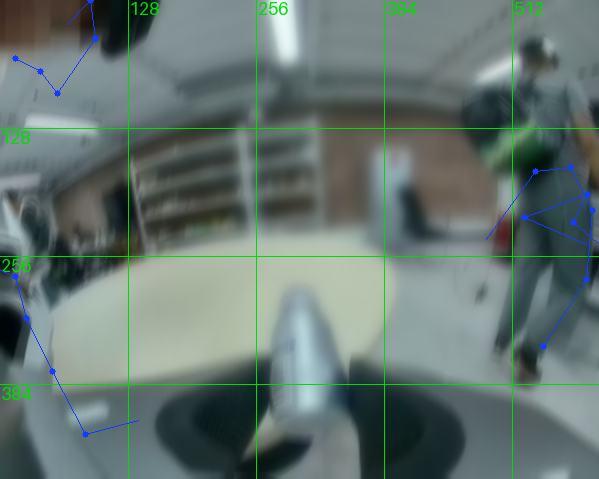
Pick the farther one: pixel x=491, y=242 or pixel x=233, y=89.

Pixel x=491, y=242.

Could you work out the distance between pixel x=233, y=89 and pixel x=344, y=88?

1.60 m.

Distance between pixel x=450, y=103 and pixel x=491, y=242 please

2.71 m.

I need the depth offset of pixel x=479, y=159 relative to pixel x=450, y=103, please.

0.42 m.

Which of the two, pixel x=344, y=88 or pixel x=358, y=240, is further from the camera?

Pixel x=358, y=240.

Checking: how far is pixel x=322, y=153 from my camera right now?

3.17 m.

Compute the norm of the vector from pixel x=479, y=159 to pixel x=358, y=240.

3.10 m.

